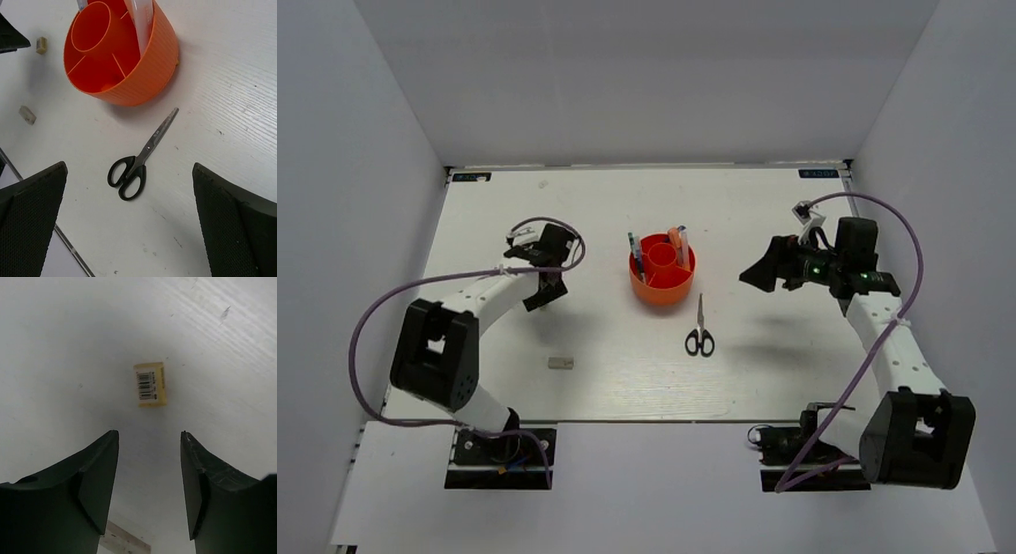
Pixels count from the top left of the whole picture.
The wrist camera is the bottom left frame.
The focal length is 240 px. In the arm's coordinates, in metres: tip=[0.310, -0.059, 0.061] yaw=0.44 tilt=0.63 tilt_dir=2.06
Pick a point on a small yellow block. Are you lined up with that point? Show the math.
Small yellow block: at (149, 383)
Spot straight below the gripper: (153, 414)
Gap right in the picture ≈ -0.002 m
Gap up in the picture ≈ 0.027 m
Picture right, in the arm's axes = (cos(yaw), sin(yaw)) = (cos(0.44), sin(0.44)) = (0.905, 0.426)
Picture up, in the arm's axes = (-sin(yaw), cos(yaw)) = (-0.426, 0.905)
Move = gap right · picture right + gap up · picture up = -0.002 · (0.905, 0.426) + 0.027 · (-0.426, 0.905) = (-0.013, 0.024) m
New position = tip + move = (0.310, -0.059) + (-0.013, 0.024) = (0.297, -0.035) m
Distance to move = √((-0.013)² + 0.024²) = 0.027 m
Lined up (within 0.02 m)? 0.027 ≥ 0.02, so no
